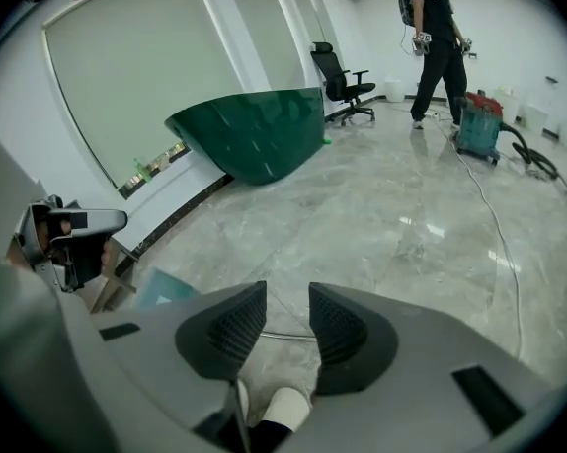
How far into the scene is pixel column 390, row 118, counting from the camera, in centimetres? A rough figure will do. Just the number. 140
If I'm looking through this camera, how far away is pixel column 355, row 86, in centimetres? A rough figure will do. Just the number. 127
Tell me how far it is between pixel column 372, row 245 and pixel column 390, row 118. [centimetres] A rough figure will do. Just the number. 201
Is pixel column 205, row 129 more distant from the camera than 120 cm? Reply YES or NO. NO
